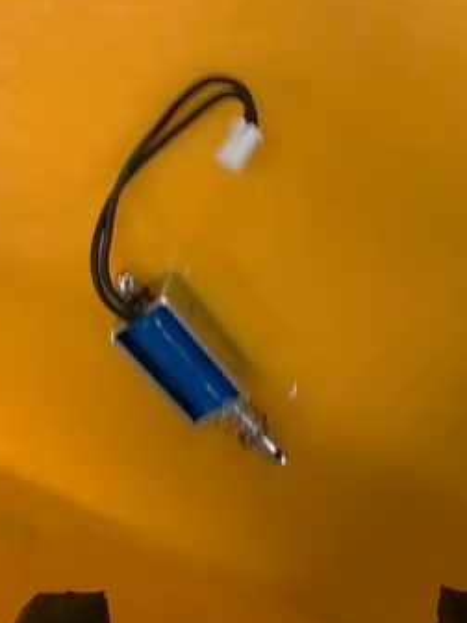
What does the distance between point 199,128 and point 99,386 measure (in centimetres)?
6.6

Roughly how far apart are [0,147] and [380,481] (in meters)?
0.12

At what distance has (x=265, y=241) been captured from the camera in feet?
0.50

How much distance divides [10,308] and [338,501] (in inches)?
3.65

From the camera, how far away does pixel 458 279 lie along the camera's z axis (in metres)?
0.16

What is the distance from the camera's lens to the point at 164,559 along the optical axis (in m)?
0.20

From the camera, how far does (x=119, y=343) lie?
155mm

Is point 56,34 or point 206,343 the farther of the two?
point 206,343

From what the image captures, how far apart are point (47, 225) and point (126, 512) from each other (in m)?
0.08

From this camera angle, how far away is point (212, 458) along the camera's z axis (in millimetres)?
181

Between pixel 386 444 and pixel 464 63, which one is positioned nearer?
pixel 464 63

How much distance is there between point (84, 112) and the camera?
0.14 meters

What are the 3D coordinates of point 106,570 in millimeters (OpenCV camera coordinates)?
(-31, 63, 185)

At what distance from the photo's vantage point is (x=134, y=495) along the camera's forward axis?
18.8 centimetres

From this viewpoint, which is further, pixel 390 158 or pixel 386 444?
pixel 386 444

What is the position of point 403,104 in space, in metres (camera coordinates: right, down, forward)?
(0.033, -0.041, 0.139)

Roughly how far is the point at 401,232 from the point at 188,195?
45 millimetres

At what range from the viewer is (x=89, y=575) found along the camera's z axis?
18.1 cm

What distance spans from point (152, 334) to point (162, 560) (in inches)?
2.85

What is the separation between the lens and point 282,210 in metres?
0.15

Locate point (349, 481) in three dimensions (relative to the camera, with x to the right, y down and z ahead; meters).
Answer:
(0.029, 0.042, 0.183)
